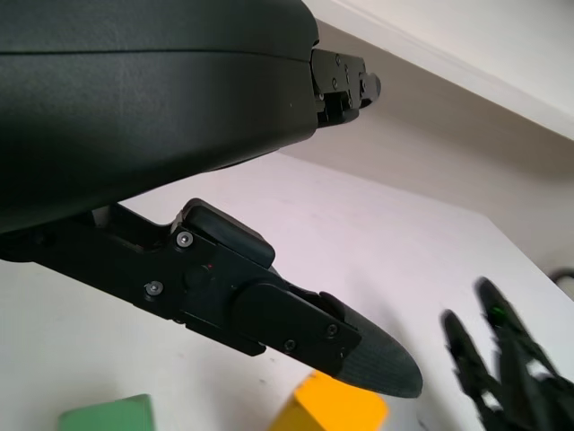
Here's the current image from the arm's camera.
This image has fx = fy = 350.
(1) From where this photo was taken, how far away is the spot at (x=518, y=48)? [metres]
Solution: 0.543 m
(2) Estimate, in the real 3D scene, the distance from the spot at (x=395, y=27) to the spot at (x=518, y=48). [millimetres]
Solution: 231 mm
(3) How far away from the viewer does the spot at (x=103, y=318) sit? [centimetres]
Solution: 28.4 cm
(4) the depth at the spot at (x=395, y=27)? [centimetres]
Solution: 46.5 cm
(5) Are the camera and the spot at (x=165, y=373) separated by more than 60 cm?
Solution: No
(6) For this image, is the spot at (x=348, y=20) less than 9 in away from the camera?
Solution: No
